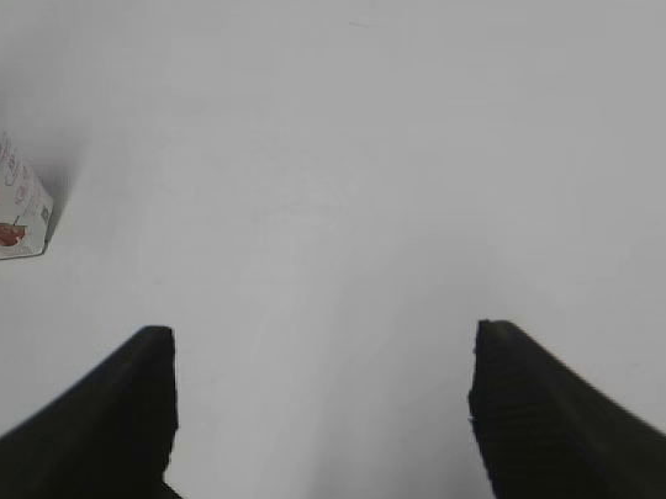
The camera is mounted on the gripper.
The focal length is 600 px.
Report the depth value at pixel <191, 313>. Measure in inches. Just the number. Answer: 16
What is the true 3D distance from pixel <468, 352> to pixel <253, 408> (inches)? Just the number. Answer: 5
I'd like to know which is nearer the camera: pixel <417, 316> or pixel <215, 482>. Answer: pixel <215, 482>
Give the depth of pixel <468, 352> relative to the camera. Measure in inches. Just the number. Answer: 15
Need to know the nearer one: pixel <84, 430> or pixel <498, 468>. Answer: pixel <84, 430>
How far back from the lens is pixel <253, 408> (inches)? Just the number. Answer: 14
What distance separates pixel <215, 482> from pixel <191, 313> (inches)? Just the number. Answer: 4
